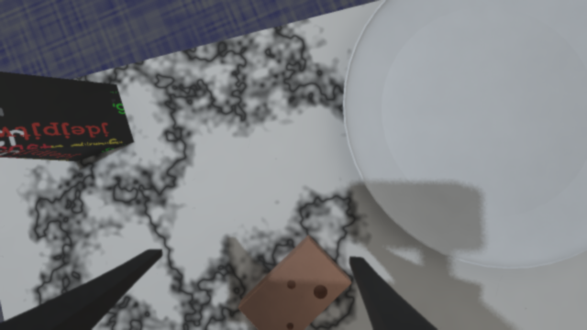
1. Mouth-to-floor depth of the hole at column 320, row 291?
0.3 inches
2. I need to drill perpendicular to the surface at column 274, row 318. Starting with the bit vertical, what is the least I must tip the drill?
0°
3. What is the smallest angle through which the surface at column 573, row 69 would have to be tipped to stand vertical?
90°
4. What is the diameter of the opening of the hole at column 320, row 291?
0.4 inches
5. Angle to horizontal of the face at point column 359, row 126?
22°
